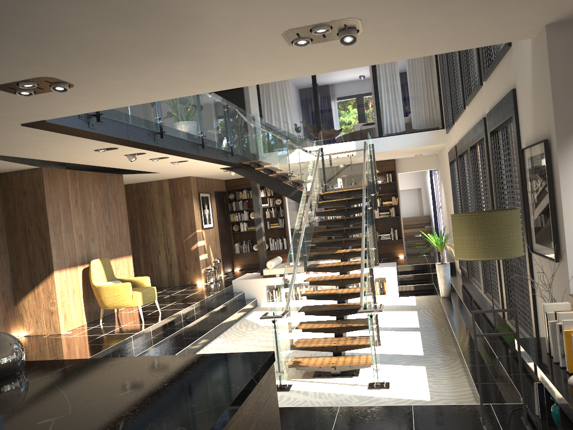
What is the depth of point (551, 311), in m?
3.179
